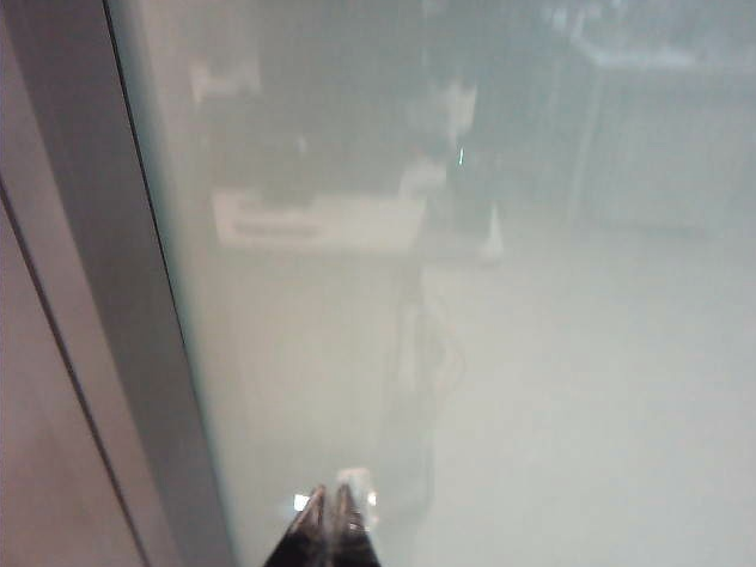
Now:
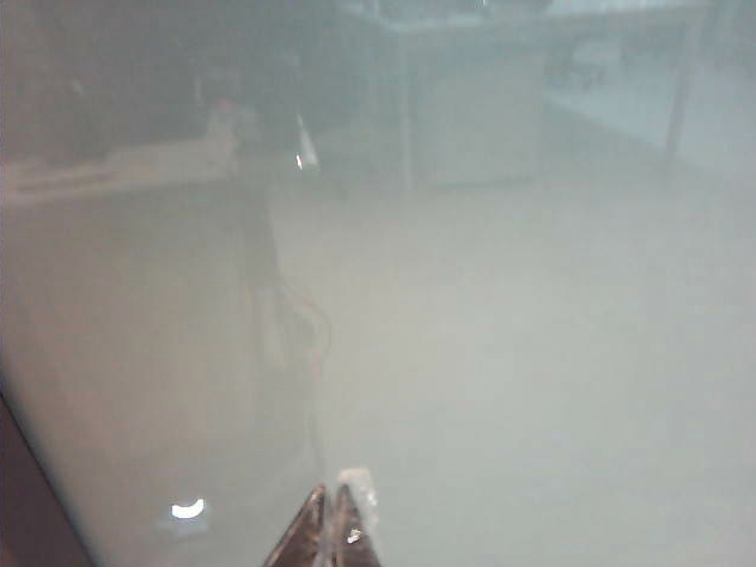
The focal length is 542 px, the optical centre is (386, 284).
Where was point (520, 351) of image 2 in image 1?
out of view
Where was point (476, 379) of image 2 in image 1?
out of view
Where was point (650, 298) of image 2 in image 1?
out of view
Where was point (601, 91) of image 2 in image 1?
out of view
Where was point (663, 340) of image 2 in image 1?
out of view
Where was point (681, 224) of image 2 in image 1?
out of view
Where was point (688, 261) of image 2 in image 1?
out of view
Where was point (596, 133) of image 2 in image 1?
out of view
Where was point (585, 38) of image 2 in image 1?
out of view
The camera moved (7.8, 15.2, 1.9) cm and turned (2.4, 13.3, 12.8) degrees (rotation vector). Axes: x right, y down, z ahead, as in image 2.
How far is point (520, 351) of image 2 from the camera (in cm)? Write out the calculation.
Match in image 1: out of view, so can't triangulate
Estimated depth: about 41.2 cm
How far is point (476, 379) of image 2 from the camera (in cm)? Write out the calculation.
Match in image 1: out of view, so can't triangulate
Estimated depth: about 42.0 cm
